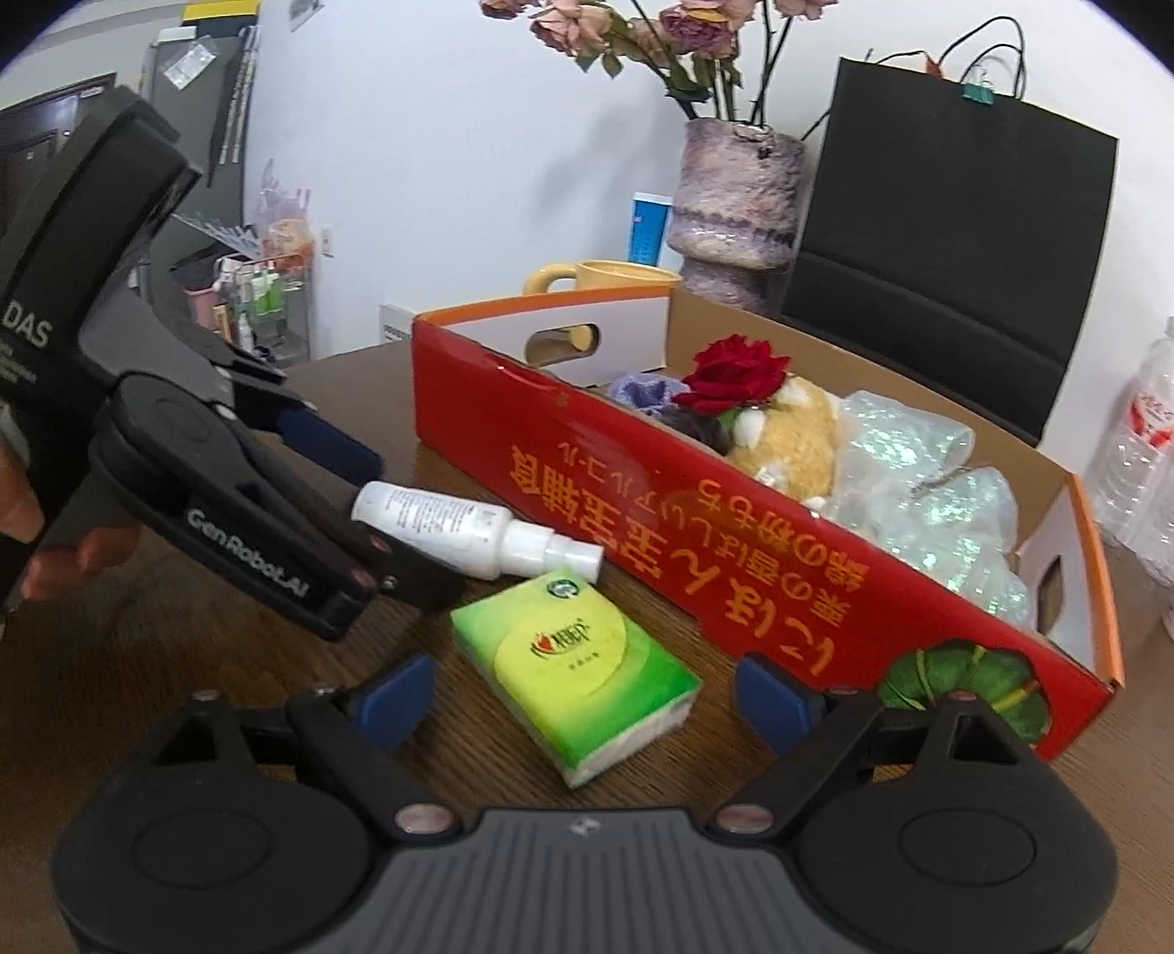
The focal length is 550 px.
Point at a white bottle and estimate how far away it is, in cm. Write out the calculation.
Pixel: (483, 541)
Edge pixels: (468, 576), (484, 502)
Span in the image = √((484 - 468)² + (576 - 502)²) = 76 px
Actual span ≈ 2.8 cm
Depth = focal length · actual span / span in the image = 550 · 2.8 / 76 = 20.3 cm
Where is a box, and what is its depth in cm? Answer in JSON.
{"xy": [776, 581], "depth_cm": 16.3}
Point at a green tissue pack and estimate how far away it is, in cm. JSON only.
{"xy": [593, 687], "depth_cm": 15.0}
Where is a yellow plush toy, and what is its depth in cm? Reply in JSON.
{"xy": [784, 442], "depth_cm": 23.6}
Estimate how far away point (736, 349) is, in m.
0.245
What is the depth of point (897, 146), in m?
0.304
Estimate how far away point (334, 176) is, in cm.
115.9
